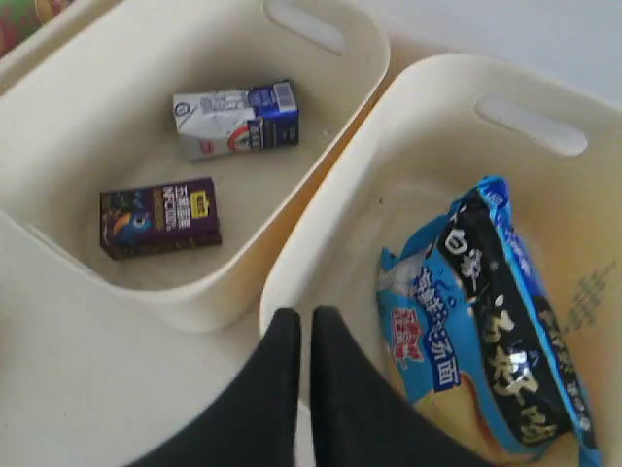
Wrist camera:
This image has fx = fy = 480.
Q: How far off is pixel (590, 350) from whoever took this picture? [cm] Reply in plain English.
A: Looking through the camera, pixel (590, 350) is about 27.1 centimeters away.
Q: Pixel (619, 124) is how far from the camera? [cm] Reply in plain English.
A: The camera's distance to pixel (619, 124) comes out to 29.0 centimeters.
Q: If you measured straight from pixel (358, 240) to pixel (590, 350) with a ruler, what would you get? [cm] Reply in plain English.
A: From pixel (358, 240) to pixel (590, 350) it is 18.1 centimeters.
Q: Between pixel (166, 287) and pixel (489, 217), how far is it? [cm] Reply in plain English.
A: Going straight from pixel (489, 217) to pixel (166, 287) covers 24.6 centimeters.
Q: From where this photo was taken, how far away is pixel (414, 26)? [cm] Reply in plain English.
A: The camera sees pixel (414, 26) at a depth of 32.6 centimeters.
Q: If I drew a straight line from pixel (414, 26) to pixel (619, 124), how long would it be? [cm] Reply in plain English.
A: The 3D distance between pixel (414, 26) and pixel (619, 124) comes to 14.1 centimeters.
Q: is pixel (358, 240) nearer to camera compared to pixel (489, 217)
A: No.
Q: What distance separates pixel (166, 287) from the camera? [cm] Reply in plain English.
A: Pixel (166, 287) has a depth from the camera of 38.0 centimeters.
